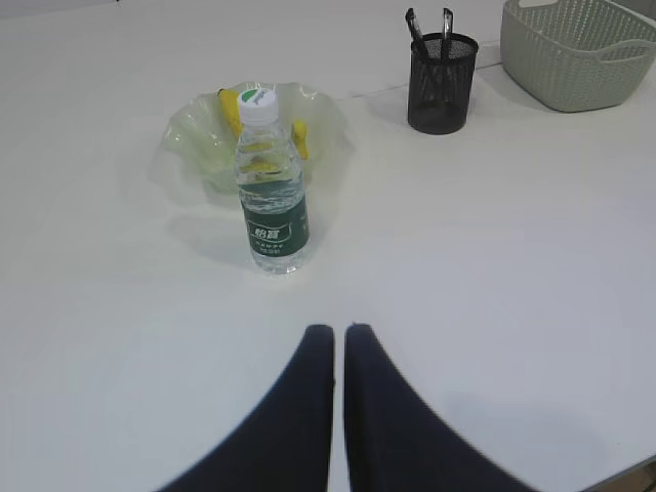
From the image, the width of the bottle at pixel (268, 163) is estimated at 5.5 cm.
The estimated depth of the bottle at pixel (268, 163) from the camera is 41.0 cm.
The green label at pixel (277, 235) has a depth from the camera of 45.4 cm.
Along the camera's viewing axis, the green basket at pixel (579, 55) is 62.7 cm out.
